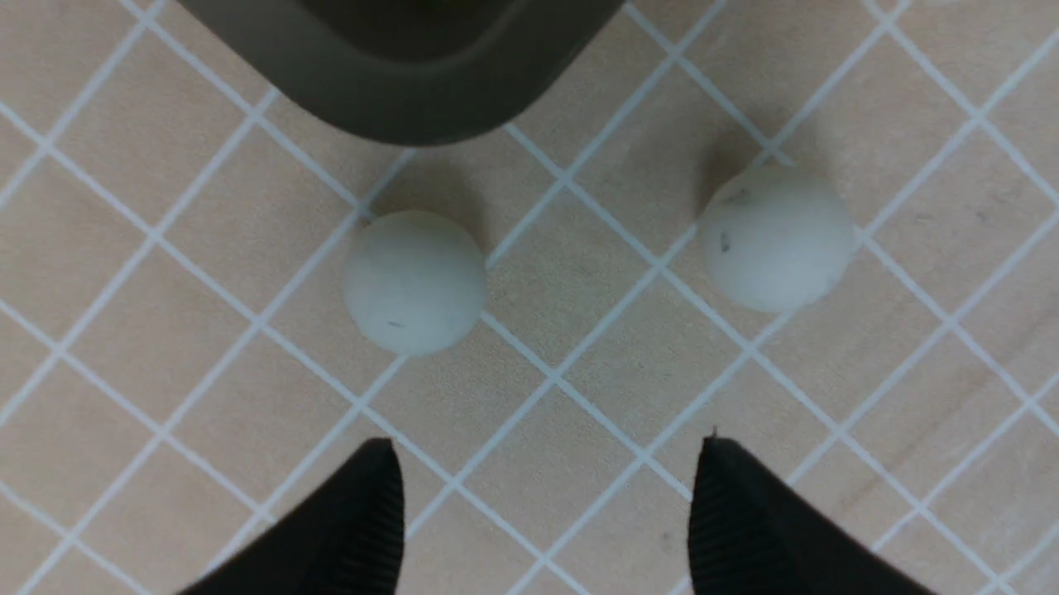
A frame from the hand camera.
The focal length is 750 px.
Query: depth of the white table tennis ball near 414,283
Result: 190 mm
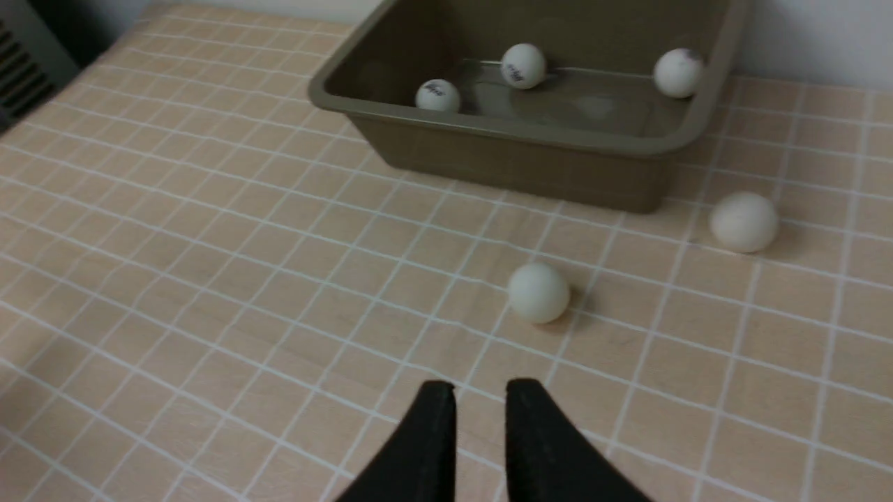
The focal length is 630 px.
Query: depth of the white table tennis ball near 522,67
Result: 574 mm
